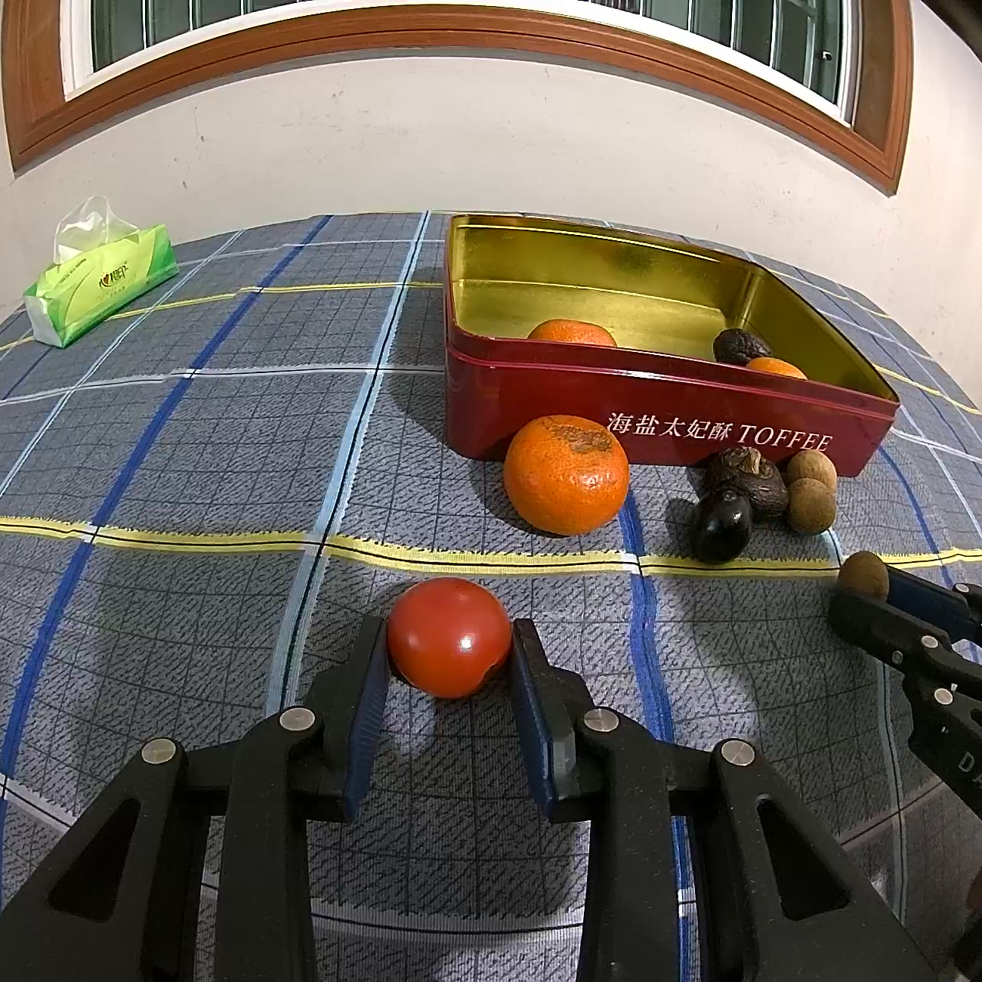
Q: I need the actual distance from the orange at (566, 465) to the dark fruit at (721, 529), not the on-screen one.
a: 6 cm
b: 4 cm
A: a
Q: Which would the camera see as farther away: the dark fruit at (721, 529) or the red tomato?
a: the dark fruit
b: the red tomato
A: a
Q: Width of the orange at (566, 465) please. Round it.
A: 4 cm
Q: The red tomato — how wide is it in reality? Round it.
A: 3 cm
